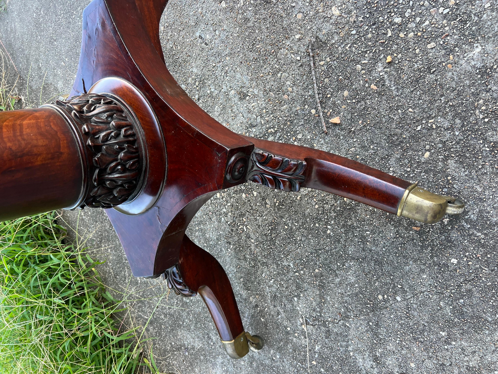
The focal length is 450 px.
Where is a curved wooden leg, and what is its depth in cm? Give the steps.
Location: (213, 296)
Edges: (181, 243), (248, 350)
Size in pixels = sqrt((248 - 181)^2 + (350 - 243)^2) = 126 px
Physical size ≈ 21.0 cm
Depth = focal length * physical size / size in pixels = 450 * 21.0 / 126 = 75.0 cm
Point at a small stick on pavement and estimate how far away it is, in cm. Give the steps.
Location: (316, 87)
Edges: (307, 40), (324, 132)
Size in pixels = sqrt((324 - 307)^2 + (132 - 40)^2) = 94 px
Physical size ≈ 17.0 cm
Depth = focal length * physical size / size in pixels = 450 * 17.0 / 94 = 81.4 cm
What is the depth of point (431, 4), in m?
0.68
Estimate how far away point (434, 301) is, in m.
0.70
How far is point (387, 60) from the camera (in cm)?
72.6
